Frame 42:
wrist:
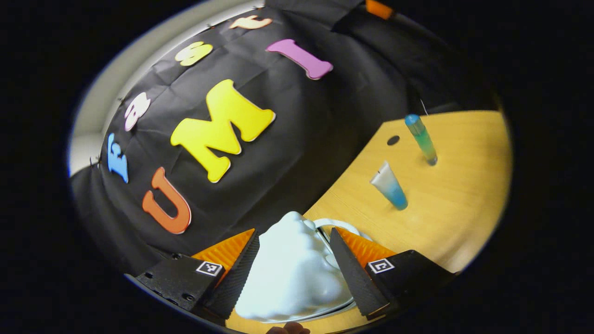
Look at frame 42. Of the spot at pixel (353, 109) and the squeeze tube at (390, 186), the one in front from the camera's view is the squeeze tube at (390, 186).
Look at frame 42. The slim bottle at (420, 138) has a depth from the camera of 0.20m.
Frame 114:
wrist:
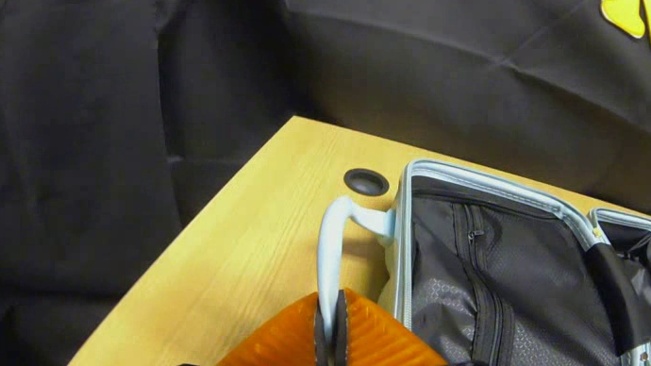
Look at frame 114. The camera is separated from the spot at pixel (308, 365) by 0.08m.
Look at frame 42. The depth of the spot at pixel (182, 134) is 0.41m.
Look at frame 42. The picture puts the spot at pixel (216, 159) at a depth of 0.44m.
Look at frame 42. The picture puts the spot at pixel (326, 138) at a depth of 0.47m.
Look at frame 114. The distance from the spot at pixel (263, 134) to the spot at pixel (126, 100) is 0.23m.
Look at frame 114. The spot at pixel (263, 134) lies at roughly 0.48m from the camera.
